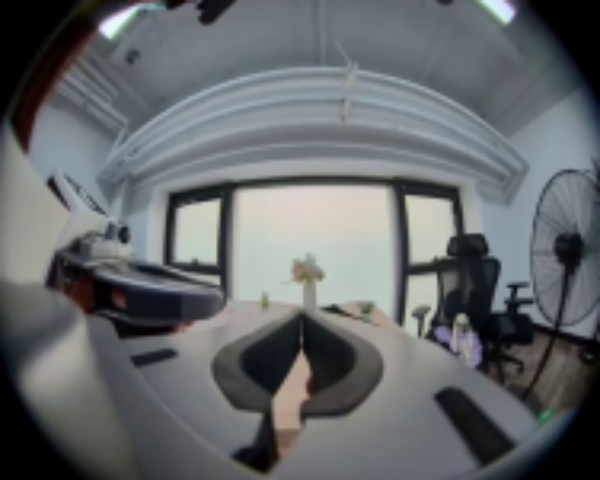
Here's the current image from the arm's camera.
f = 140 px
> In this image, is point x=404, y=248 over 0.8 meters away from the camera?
Yes.
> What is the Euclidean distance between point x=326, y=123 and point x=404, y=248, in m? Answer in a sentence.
The 3D distance between point x=326, y=123 and point x=404, y=248 comes to 1.29 meters.
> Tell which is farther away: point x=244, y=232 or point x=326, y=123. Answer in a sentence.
Given point x=244, y=232 and point x=326, y=123, the farther one from the lens is point x=244, y=232.
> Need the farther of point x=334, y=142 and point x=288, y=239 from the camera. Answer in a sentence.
In terms of distance to the camera, between point x=334, y=142 and point x=288, y=239 the larger belongs to point x=288, y=239.
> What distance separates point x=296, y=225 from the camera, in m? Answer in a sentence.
Point x=296, y=225 lies at roughly 1.36 meters from the camera.
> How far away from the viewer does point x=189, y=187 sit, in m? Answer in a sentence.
Seen from the camera, point x=189, y=187 lies at a depth of 1.37 meters.
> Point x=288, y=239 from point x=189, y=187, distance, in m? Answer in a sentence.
The straight-line distance between point x=288, y=239 and point x=189, y=187 is 1.35 meters.
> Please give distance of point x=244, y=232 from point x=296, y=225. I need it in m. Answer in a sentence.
Point x=244, y=232 and point x=296, y=225 are 0.55 meters apart.
